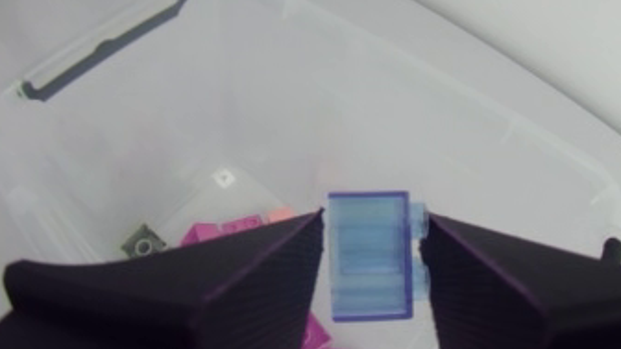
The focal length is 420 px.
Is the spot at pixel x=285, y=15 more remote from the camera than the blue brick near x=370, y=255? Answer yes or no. yes
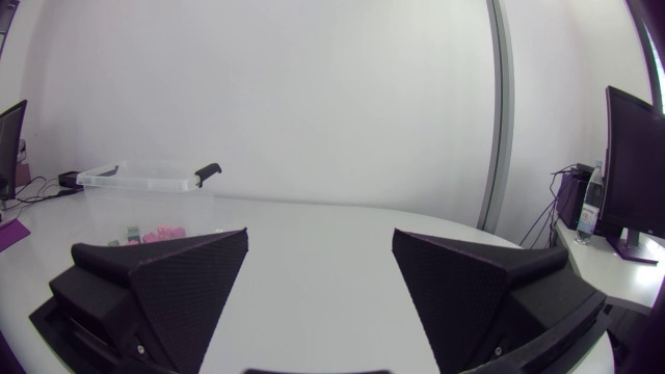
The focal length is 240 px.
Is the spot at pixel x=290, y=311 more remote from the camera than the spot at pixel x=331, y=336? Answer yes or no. yes
